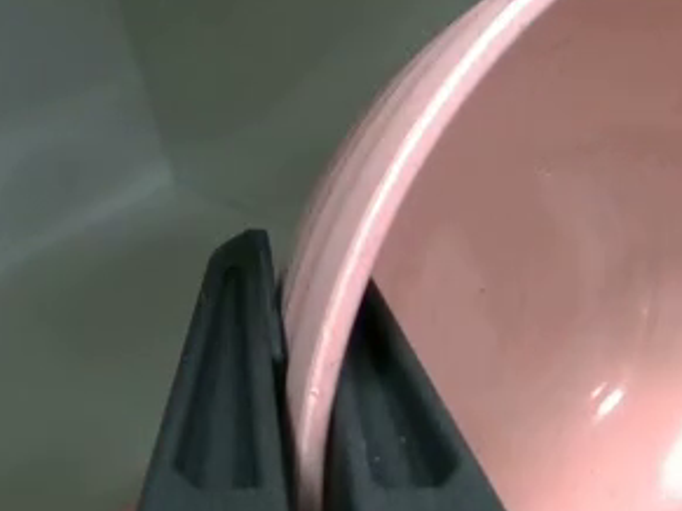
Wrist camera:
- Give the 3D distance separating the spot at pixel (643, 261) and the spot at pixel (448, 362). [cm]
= 5.0
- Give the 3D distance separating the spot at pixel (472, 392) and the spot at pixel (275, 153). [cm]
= 37.3
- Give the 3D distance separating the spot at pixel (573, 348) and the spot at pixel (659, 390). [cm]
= 2.4
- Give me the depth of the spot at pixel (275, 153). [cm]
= 51.1
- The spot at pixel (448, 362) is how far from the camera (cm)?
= 15.1
